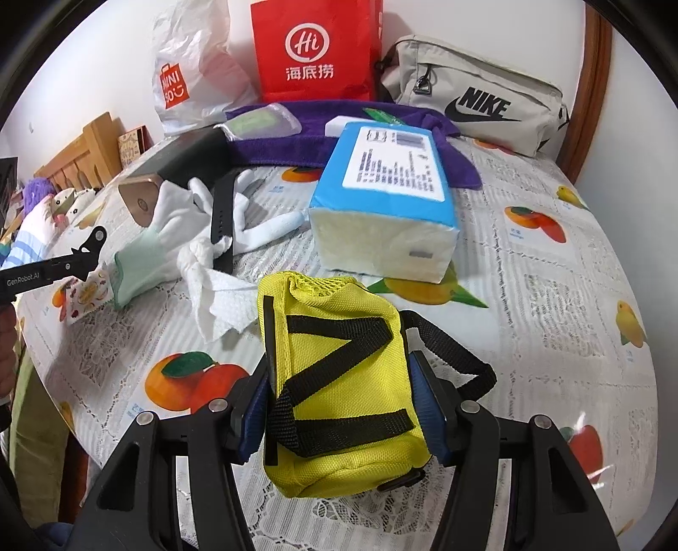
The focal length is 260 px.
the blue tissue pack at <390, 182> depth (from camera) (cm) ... 15.2
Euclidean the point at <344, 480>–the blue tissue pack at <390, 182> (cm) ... 15.8
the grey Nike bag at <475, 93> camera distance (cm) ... 30.6
